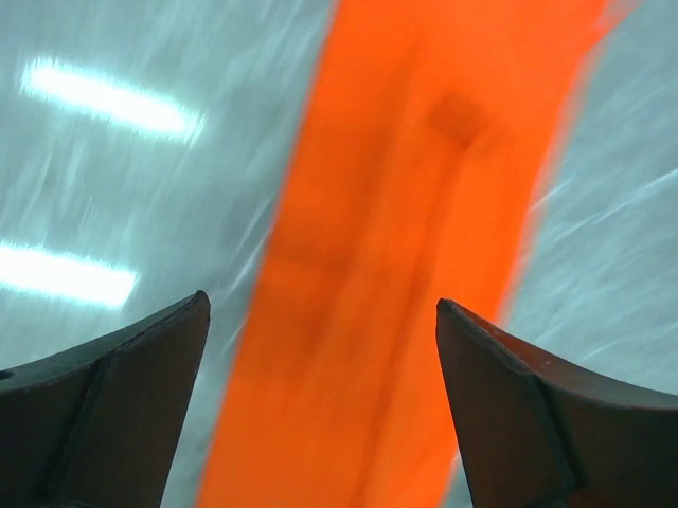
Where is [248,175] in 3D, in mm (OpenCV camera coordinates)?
(-60, -55, 281)

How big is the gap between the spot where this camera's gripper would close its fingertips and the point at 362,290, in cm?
17.1

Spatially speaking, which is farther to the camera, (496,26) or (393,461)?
(393,461)

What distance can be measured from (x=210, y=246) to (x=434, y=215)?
172 millimetres

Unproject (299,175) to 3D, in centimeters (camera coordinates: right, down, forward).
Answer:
(-2.7, -5.7, 29.0)

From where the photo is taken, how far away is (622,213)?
1.324 ft

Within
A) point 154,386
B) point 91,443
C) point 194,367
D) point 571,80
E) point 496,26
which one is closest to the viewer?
point 91,443

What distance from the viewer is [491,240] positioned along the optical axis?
352 millimetres

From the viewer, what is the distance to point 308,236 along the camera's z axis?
0.296m

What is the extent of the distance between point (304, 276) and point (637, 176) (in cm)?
34.3

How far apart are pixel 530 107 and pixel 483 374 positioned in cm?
31.3

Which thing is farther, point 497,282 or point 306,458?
point 497,282

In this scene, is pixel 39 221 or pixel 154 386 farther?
pixel 39 221

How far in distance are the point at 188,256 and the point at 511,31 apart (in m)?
0.299

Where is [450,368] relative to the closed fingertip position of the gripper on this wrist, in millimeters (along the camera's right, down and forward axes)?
(42, 18, -19)

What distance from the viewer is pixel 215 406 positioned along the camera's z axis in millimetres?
307

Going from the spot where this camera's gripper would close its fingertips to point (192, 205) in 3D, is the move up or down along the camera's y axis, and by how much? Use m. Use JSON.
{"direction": "up", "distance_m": 0.051}

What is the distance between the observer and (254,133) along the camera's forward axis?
0.277 m

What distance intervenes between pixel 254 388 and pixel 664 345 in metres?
0.463

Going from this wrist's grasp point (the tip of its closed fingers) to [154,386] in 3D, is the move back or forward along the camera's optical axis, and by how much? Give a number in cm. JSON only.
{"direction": "back", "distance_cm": 4.3}

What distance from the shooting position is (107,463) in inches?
3.38

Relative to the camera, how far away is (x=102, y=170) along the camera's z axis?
0.252m

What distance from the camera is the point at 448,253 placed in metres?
0.339

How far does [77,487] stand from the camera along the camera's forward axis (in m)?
0.078

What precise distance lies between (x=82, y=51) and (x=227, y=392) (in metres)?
0.240

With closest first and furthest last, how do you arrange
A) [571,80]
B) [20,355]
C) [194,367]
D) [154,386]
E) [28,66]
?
[154,386] < [194,367] < [28,66] < [20,355] < [571,80]

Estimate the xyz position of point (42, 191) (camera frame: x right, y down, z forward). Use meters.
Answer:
(-0.176, -0.039, 0.244)
